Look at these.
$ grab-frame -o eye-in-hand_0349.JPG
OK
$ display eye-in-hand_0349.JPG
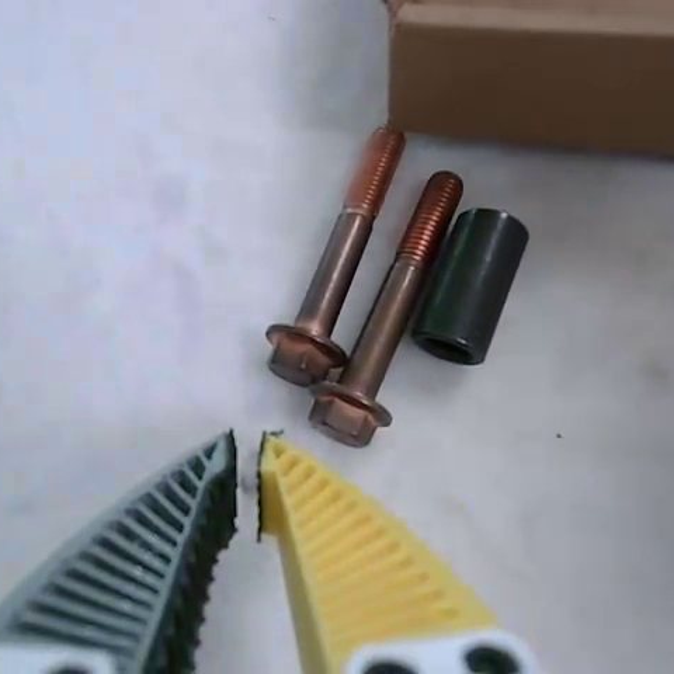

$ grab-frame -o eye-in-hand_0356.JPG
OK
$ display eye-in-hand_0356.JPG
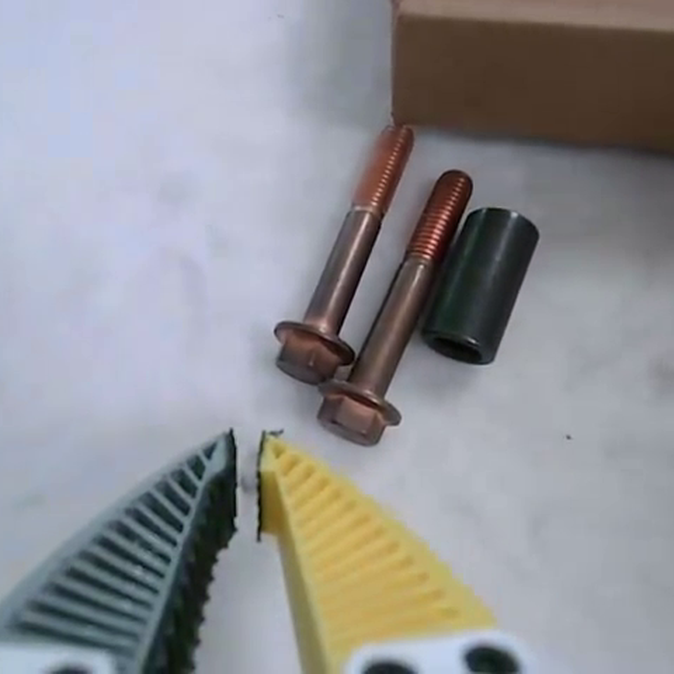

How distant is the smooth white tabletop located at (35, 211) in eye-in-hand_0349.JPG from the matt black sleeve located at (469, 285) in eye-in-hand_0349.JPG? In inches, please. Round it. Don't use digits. Five inches
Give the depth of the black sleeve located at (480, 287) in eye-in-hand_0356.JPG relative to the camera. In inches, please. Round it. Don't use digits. Six inches
